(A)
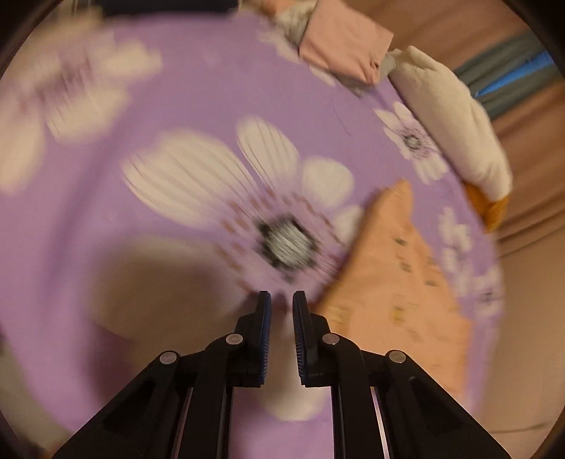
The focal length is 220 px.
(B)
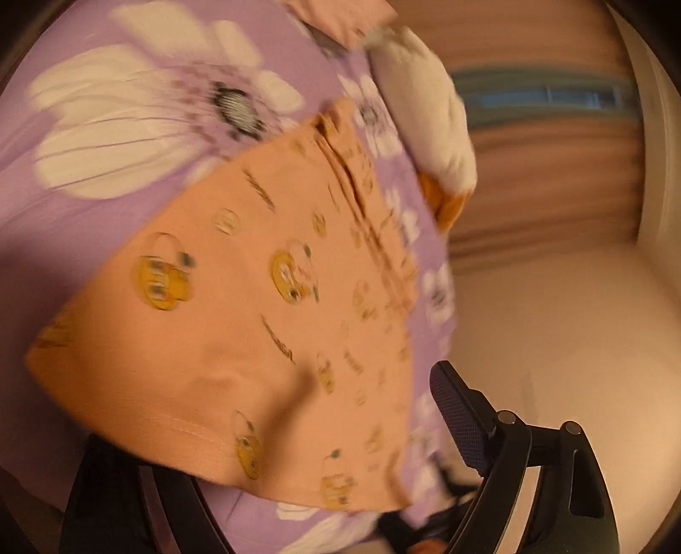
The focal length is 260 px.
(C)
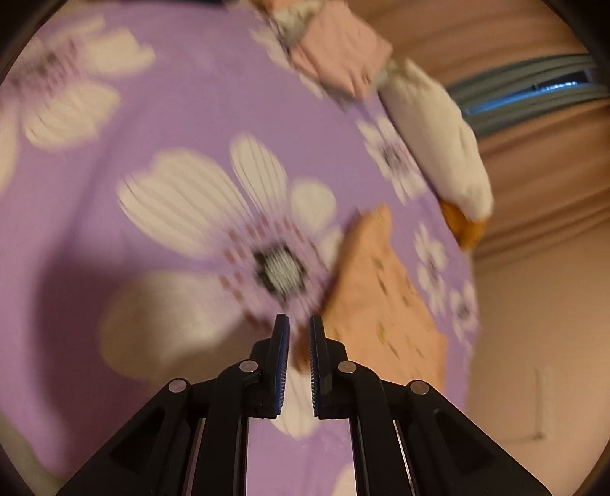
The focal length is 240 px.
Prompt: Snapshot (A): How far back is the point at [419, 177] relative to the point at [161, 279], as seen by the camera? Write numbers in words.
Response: twenty-eight centimetres

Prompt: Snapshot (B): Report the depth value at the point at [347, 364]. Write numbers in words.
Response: twenty centimetres

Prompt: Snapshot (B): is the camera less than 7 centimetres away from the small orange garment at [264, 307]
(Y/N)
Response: N

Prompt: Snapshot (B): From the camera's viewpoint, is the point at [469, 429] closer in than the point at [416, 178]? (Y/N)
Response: Y

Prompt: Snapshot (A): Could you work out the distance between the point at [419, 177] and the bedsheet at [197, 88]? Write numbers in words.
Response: forty-six centimetres

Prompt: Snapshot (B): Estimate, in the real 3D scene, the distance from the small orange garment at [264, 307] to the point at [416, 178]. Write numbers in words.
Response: sixty-five centimetres

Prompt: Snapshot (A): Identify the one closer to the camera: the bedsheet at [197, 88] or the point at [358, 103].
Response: the bedsheet at [197, 88]

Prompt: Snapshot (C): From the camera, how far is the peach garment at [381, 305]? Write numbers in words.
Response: twenty-five centimetres

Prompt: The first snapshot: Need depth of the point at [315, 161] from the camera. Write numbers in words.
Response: twenty-three centimetres

